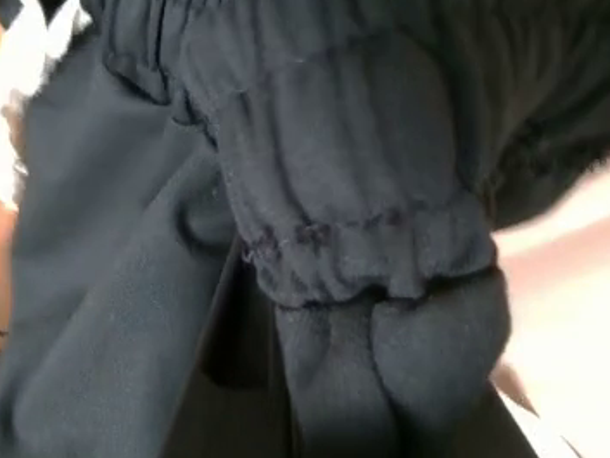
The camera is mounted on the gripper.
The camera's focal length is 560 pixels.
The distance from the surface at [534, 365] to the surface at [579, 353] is 10.9 centimetres.
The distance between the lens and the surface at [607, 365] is 93.9 centimetres.
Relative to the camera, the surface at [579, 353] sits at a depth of 97.1 centimetres.
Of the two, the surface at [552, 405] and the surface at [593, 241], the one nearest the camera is the surface at [593, 241].
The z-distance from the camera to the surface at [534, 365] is 106.4 centimetres.
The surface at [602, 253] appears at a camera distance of 80.2 centimetres.
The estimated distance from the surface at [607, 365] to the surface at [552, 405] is 20.6 centimetres.
